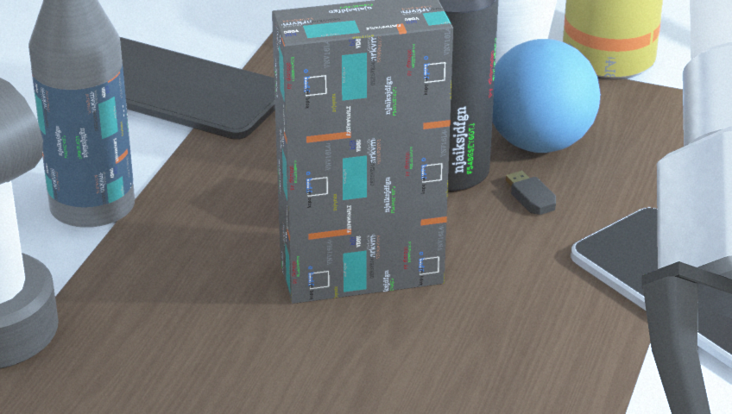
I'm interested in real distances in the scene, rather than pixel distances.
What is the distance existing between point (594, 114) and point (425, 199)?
176 millimetres

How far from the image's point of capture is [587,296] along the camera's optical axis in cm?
98.2

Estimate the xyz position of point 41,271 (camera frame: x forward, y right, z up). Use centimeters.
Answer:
(94.3, -17.9, -3.6)

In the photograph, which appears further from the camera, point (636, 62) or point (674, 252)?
point (636, 62)

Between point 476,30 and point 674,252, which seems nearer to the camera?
point 674,252

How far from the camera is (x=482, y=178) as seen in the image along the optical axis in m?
1.069

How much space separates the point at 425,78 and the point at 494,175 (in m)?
0.189

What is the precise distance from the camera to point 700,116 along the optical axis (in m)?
0.671

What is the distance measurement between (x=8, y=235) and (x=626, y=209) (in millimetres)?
381

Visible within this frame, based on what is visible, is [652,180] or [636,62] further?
[636,62]

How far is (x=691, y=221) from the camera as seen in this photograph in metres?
0.649

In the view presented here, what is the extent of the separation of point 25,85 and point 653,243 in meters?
0.449

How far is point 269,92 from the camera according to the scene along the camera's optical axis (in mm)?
1148

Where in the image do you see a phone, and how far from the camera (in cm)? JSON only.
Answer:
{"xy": [195, 90], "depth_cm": 115.0}

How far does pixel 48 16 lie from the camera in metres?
0.967

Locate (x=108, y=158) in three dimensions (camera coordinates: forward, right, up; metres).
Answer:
(1.014, -0.153, 0.029)

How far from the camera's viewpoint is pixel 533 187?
1.056m

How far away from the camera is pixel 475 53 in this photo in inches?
39.68

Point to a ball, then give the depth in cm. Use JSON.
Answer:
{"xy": [544, 96], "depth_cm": 105.6}
